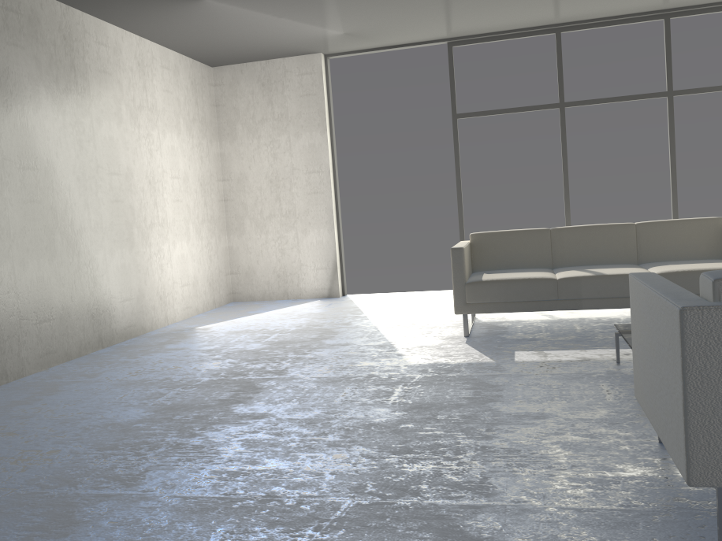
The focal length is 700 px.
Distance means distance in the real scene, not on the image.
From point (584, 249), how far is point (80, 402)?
3.42 m

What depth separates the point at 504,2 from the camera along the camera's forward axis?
5774 mm

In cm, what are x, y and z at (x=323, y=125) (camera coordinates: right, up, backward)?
(-38, 148, -710)

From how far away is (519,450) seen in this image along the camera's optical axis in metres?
2.47

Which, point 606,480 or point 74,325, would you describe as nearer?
point 606,480

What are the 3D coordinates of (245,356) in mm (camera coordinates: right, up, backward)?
(-744, -553, -4491)

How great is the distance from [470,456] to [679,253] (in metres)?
3.07

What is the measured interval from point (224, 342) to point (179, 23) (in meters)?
2.62

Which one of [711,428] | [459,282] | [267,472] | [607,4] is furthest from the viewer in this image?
[607,4]

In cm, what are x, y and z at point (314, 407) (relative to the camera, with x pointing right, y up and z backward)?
(-21, -62, -319)

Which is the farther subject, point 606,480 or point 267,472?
point 267,472

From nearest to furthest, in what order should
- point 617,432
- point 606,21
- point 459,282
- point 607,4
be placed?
1. point 617,432
2. point 459,282
3. point 607,4
4. point 606,21

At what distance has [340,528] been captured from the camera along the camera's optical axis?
1.96 metres

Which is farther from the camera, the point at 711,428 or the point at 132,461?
the point at 132,461

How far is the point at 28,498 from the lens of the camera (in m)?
2.33

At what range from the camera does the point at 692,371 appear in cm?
167

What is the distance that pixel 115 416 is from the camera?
10.7 ft

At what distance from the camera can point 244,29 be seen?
5.94 metres

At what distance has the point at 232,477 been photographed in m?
2.39

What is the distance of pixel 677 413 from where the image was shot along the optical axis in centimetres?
176

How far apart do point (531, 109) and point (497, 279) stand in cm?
289

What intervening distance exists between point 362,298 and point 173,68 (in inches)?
112

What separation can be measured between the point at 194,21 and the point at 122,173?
4.46ft
